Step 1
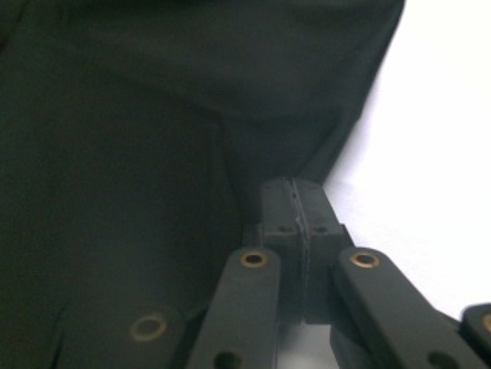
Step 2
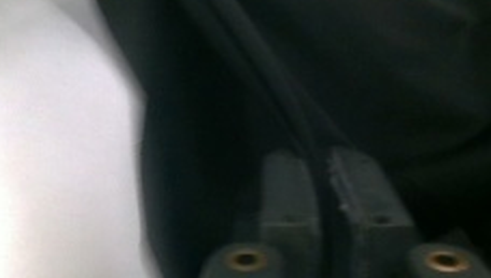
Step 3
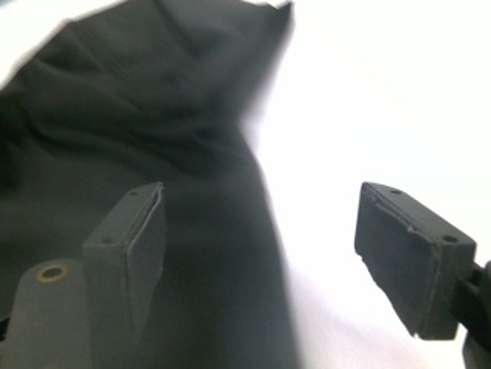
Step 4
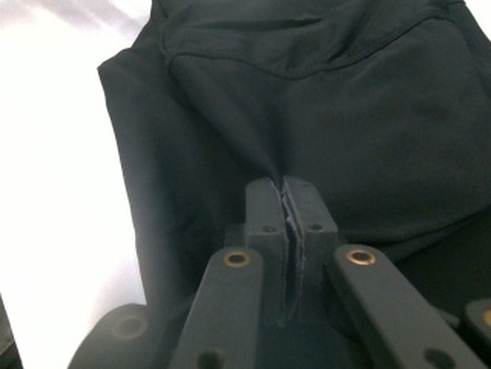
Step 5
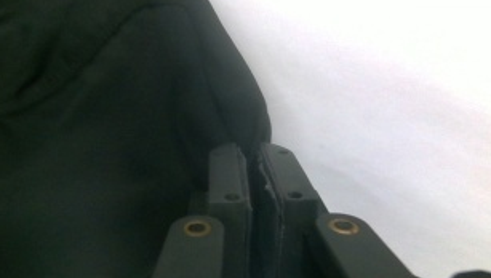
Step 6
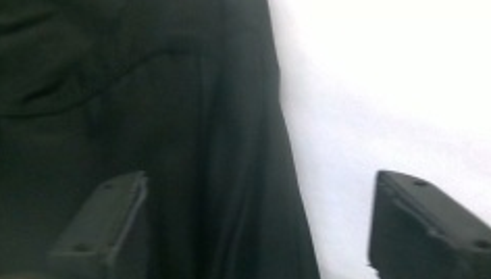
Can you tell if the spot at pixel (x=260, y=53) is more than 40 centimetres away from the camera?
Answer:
No.
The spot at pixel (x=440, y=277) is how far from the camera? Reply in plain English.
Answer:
The spot at pixel (x=440, y=277) sits about 7.6 centimetres away.
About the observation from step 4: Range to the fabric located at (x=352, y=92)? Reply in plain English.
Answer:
About 19.5 centimetres from the camera.
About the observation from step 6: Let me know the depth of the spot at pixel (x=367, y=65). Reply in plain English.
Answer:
It's roughly 19.2 centimetres from the lens.
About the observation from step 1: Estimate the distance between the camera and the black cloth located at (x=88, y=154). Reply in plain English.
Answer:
Close to 16.9 centimetres.
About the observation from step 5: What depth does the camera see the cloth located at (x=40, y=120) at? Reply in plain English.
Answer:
Roughly 14.2 centimetres.
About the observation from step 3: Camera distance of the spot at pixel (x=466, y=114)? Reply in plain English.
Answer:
Its depth is about 19.6 centimetres.
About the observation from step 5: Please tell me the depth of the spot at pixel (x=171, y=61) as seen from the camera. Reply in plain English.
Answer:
The spot at pixel (x=171, y=61) sits about 14.3 centimetres away.
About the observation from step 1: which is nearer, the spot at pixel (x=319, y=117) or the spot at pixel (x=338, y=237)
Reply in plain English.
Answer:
Going with the spot at pixel (x=338, y=237).
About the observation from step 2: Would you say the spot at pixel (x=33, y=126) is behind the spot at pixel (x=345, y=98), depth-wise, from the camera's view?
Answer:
Yes.
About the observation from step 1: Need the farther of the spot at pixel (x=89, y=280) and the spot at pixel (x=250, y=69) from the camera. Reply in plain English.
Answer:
The spot at pixel (x=250, y=69) is the farther one.
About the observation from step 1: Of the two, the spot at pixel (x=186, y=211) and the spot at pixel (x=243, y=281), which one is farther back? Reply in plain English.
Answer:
The spot at pixel (x=186, y=211) lies farther out.
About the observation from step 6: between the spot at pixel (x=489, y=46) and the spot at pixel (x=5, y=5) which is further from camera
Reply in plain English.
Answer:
The spot at pixel (x=5, y=5) is the more distant one.
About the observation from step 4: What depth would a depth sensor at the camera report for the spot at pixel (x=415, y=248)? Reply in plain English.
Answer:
Maybe 14.2 centimetres.
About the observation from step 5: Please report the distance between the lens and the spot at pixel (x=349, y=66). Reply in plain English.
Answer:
It's about 15.9 centimetres away.
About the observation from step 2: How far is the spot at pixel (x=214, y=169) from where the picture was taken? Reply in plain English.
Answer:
Approximately 13.8 centimetres.
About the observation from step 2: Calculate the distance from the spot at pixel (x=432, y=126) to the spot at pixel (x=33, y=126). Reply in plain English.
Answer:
The distance is about 13.8 centimetres.
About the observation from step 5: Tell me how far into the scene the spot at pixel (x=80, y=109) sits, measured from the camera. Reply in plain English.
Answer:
Around 14.1 centimetres.
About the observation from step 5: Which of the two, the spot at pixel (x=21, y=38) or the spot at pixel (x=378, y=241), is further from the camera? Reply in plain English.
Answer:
The spot at pixel (x=21, y=38).
